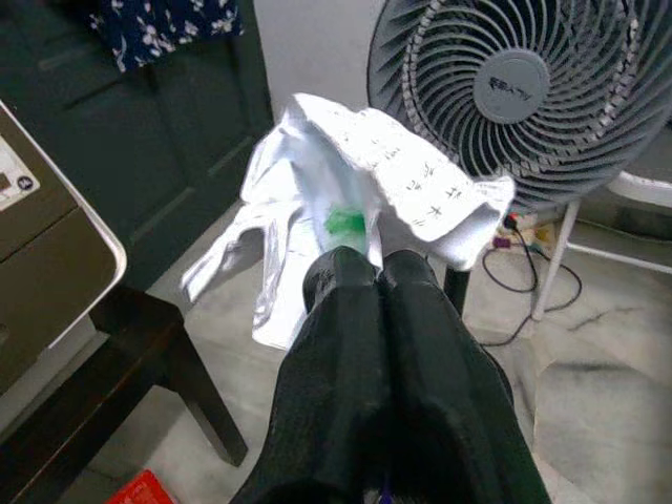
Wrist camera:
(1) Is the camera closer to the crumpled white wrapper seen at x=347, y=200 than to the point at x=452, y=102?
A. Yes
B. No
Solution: A
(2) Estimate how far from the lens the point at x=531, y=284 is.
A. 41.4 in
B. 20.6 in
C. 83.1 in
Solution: A
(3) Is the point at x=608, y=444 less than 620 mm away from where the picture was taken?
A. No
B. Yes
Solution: A
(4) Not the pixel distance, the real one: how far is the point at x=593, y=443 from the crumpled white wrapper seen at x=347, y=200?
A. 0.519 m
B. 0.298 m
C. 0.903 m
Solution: C
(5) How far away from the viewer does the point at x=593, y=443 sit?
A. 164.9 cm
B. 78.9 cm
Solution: B
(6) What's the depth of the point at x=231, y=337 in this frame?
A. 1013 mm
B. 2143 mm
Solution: A
